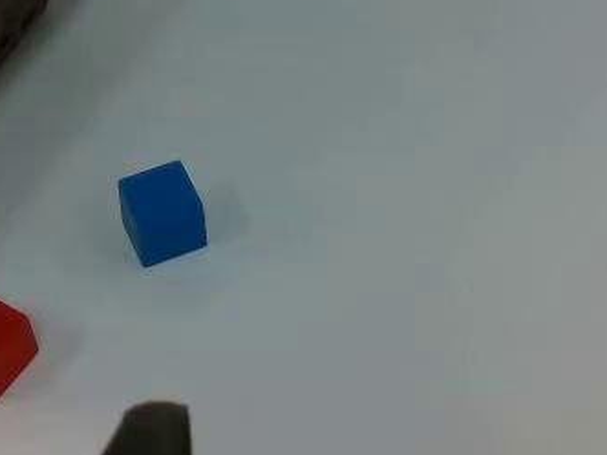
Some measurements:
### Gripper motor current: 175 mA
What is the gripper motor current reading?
175 mA

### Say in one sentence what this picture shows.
A blue cube sits on a pale, plain surface, with part of a red object at the left edge.

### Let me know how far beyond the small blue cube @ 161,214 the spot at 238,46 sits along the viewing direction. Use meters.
0.103 metres

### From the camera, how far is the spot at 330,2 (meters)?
0.576 metres

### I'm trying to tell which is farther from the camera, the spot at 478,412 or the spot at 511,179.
The spot at 511,179

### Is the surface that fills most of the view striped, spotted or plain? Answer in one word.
Plain

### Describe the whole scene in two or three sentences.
A blue cube rests on a pale, mostly empty surface, on the left side of the view. Part of a red block-like object is visible at the left edge below it. Dark, blurry shapes show at the top left corner and along the bottom edge.

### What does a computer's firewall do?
It monitors network traffic and blocks connections that its rules don't allow.

